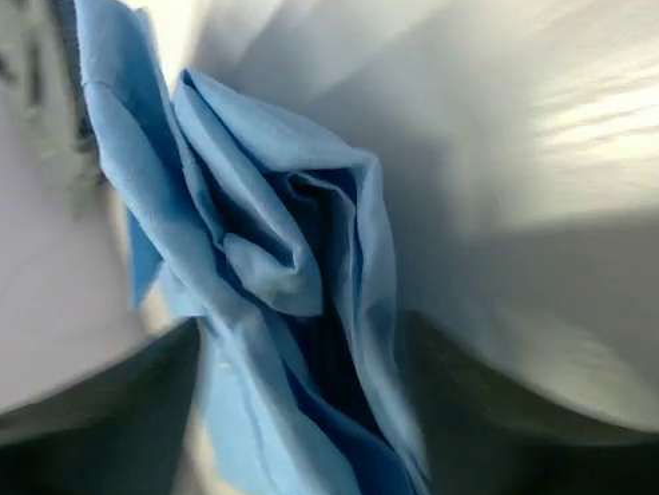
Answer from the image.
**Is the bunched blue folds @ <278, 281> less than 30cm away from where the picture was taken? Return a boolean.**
true

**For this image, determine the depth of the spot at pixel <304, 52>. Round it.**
roughly 20cm

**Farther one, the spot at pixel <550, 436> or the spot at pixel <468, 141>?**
the spot at pixel <468, 141>

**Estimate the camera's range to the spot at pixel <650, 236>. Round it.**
roughly 10cm

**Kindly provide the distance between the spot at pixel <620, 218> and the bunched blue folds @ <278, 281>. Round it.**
roughly 8cm

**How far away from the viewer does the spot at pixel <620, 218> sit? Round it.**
roughly 11cm

